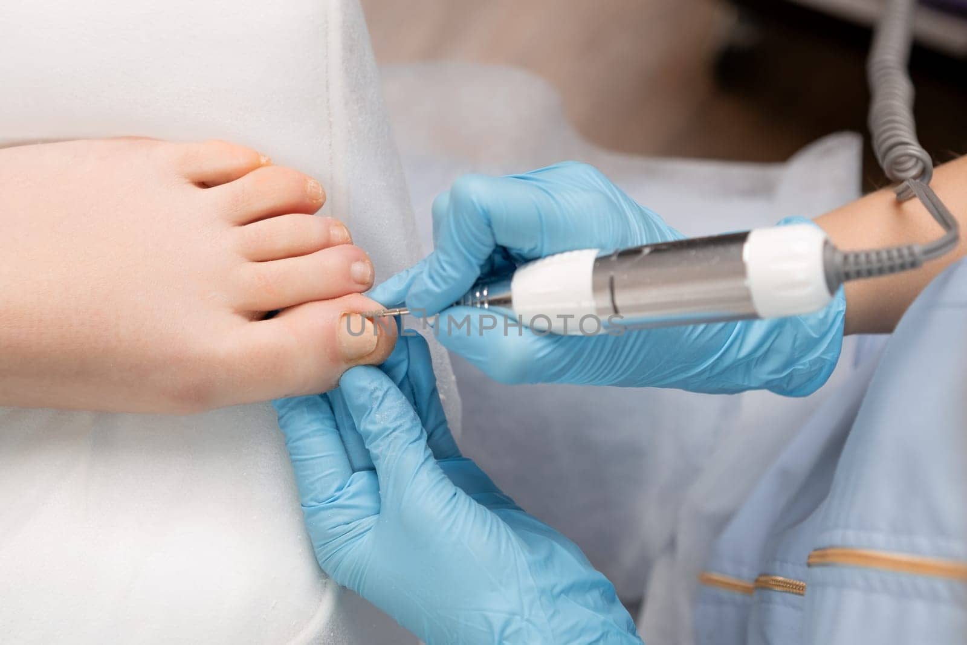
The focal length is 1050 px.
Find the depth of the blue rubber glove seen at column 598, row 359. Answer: 40.4cm
